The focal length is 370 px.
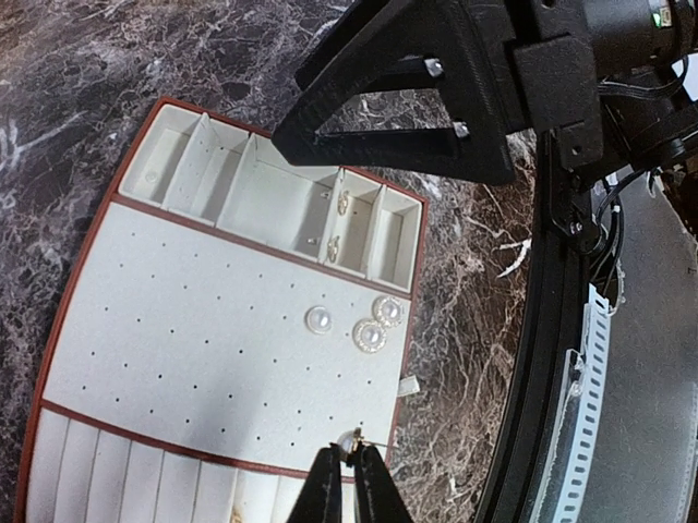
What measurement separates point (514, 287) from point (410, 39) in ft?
0.703

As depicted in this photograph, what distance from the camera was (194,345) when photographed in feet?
0.453

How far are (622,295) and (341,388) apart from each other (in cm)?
33.5

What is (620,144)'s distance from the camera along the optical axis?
24.5 cm

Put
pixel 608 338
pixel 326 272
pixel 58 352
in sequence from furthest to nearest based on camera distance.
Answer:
pixel 608 338 → pixel 326 272 → pixel 58 352

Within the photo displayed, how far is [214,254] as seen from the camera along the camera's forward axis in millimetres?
152

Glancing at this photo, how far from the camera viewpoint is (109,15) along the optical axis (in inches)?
7.24

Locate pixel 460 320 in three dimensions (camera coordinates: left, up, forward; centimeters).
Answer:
(-7.5, -3.5, 22.1)

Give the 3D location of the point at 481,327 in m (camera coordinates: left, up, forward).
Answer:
(-0.091, -0.041, 0.226)

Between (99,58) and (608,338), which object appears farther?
(608,338)

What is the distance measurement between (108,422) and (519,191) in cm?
31.6

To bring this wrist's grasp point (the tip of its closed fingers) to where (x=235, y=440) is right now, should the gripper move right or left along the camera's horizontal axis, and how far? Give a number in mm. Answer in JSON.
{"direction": "left", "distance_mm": 44}

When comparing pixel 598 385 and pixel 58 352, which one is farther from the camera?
pixel 598 385

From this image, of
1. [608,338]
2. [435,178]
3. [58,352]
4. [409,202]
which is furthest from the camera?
[608,338]

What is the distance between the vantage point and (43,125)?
0.152m

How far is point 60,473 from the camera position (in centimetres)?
10.1

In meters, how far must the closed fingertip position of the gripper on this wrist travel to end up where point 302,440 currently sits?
0.057

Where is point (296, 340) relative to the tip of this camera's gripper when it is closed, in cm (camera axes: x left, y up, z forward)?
(2.1, 2.2, 6.3)

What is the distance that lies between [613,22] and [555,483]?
11.25 inches

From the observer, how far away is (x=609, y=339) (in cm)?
28.3

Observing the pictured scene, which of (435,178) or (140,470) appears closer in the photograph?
(140,470)

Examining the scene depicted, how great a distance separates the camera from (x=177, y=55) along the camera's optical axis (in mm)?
196

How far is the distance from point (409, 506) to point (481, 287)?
0.144 m

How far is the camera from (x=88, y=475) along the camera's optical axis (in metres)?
0.106

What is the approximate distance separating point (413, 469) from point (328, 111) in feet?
0.592

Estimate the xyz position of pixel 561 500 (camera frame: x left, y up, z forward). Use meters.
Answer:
(-0.170, -0.182, 0.212)

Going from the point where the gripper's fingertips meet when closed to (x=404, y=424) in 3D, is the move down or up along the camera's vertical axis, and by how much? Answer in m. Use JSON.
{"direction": "down", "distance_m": 0.033}
